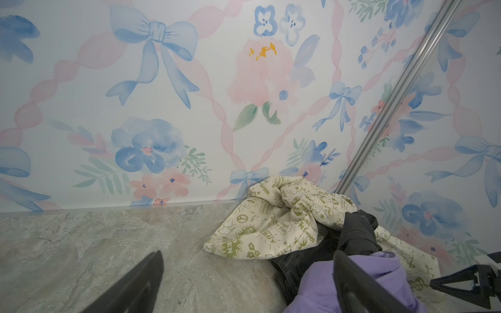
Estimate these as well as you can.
left/right + up/down from the gripper's centerline to the dark garment seen at (291, 264)
(Unit: millimeters)
=> 99 right / 268 down
State the lateral offset of the purple cloth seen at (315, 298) with respect to the gripper tips. (Unit: millimeters)
=> 127 right
what's the forward distance to the dark garment seen at (291, 264) from the fingertips along the gripper's axis
(Unit: millimeters)
=> 181
